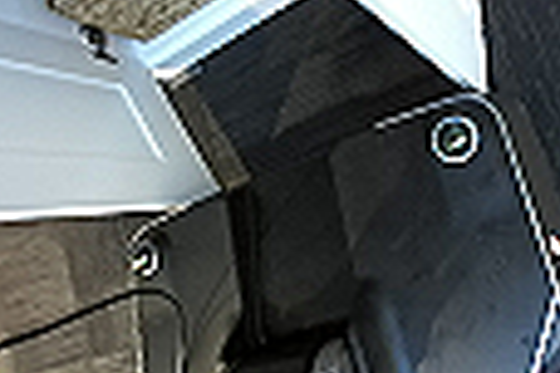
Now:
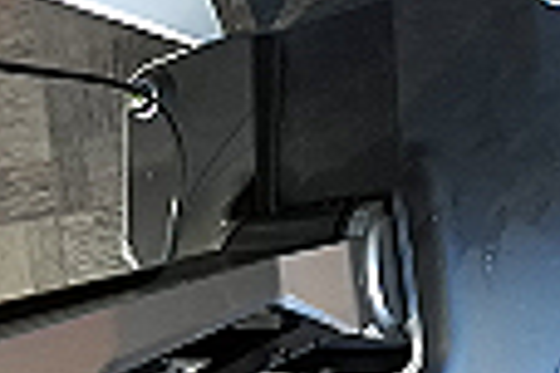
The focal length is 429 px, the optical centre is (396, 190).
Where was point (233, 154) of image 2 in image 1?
[221, 300]
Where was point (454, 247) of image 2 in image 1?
[406, 364]
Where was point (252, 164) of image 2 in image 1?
[239, 306]
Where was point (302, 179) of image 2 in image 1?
[282, 313]
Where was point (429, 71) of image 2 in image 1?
[367, 217]
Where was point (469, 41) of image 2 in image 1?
[393, 192]
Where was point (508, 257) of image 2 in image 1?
[451, 370]
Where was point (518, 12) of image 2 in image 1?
[424, 167]
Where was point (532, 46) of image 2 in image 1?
[441, 193]
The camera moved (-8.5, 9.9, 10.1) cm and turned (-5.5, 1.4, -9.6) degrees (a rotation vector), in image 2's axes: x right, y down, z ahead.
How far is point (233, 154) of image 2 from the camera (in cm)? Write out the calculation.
In image 1: (221, 300)
Lens distortion: small
Corrected for the turn = (221, 300) rotated by (5.5, -1.4, 9.6) degrees = (199, 227)
Parallax in y = 227 - 154 = 73 px
Pixels from centre = 227 - 190 = 37 px
Depth = (focal length × move down - pixels from centre × move ahead) / parallax = (429 × 9.9 - 37 × 10.1) / 73 = (4247.1 - 373.7) / 73 = 3873.4 / 73 = 53.1 cm
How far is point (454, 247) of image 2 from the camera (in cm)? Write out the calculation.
In image 1: (406, 364)
Lens distortion: small
Corrected for the turn = (406, 364) rotated by (5.5, -1.4, 9.6) degrees = (371, 316)
Parallax in x = 371 - 454 = -83 px
Pixels from centre = 371 - 396 = -25 px
Depth = (focal length × move right - pixels from centre × move ahead) / parallax = (429 × (-8.5) - (-25) × 10.1) / (-83) = (-3646.5 - (-252.5)) / (-83) = -3394 / (-83) = 40.9 cm
